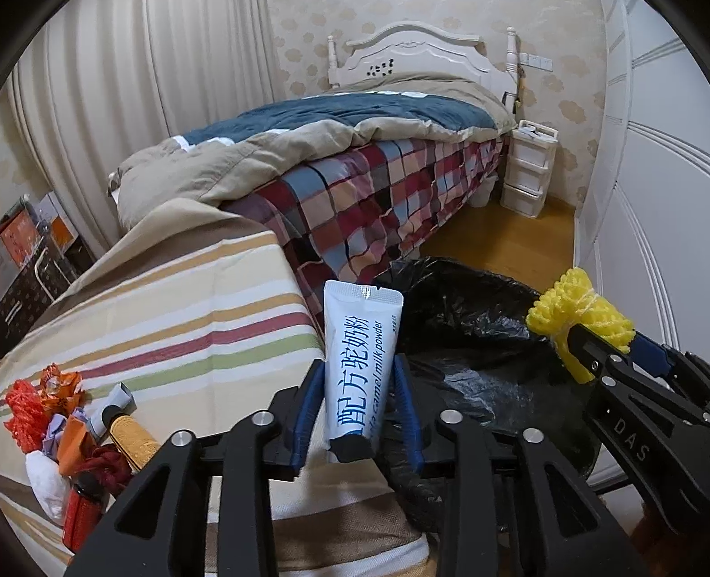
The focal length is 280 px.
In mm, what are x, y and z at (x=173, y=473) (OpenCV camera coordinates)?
(-47, 47, 47)

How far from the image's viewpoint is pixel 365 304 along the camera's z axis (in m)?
0.134

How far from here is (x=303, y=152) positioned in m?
0.424

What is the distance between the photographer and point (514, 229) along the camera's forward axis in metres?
1.346

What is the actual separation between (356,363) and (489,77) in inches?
79.58

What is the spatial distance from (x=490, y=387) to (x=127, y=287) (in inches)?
16.71

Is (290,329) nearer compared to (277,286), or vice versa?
(290,329)

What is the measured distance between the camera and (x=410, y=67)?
1514 millimetres

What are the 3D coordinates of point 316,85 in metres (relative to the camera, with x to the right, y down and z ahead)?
(-0.349, -1.854, 2.008)

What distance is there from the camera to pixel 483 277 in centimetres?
28.9

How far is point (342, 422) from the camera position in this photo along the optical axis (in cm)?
8.1

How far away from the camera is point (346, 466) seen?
0.107m

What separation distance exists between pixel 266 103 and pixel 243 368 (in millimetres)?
2400

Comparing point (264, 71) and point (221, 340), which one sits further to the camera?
point (264, 71)

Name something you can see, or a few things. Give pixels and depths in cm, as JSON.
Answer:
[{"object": "roll", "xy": [580, 317], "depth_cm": 11.8}, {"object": "striped tablecloth", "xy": [197, 319], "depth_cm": 18.2}, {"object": "white camel milk powder sachet", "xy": [360, 351], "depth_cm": 10.3}, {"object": "bin", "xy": [468, 319], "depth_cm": 30.2}]

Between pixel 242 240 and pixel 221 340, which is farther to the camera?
pixel 242 240

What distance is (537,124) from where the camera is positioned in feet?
4.059
